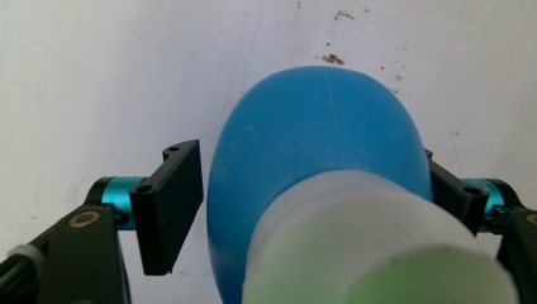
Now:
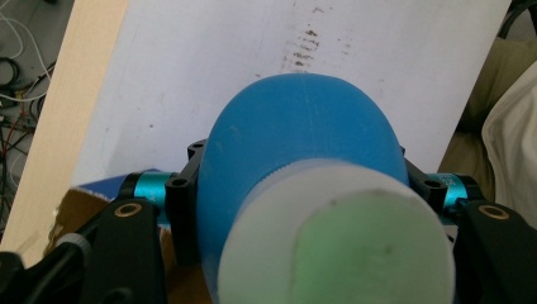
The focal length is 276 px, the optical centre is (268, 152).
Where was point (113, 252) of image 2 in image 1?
on the gripper
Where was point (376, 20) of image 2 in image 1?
[448, 29]
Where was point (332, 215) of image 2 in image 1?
moved
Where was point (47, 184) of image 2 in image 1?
out of view
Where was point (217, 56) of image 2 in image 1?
[164, 114]
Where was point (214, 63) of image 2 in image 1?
[161, 128]
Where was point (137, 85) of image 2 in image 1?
[22, 178]
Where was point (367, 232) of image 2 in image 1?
moved
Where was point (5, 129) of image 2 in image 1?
out of view
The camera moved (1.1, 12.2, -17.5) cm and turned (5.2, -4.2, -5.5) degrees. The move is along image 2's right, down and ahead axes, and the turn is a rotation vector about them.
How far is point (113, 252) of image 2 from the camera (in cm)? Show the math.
Match in image 1: it moves with the camera, so can't triangulate
Depth ≈ 6.6 cm
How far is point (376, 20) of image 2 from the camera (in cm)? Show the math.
Match in image 1: (448, 29)
Lens distortion: small
With the camera's turn undone = (448, 29) rotated by (-5.2, 4.2, 5.5) degrees = (482, 71)
Disparity in x = 482 − 376 = 106 px
Pixels from centre = 482 − 268 = 214 px
Depth = (focal length × move right − pixels from centre × move ahead) / disparity = (276 × 1.1 − 214 × (-17.5)) / 106 = (303.6 − (-3745)) / 106 = 4048.6 / 106 = 38.2 cm
